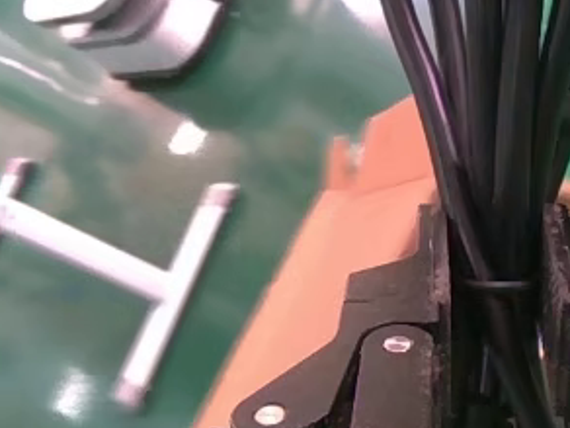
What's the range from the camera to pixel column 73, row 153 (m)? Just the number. 2.5
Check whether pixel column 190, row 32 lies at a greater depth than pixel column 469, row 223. yes
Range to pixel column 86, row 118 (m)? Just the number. 2.5
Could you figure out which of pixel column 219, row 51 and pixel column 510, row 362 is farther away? pixel column 219, row 51
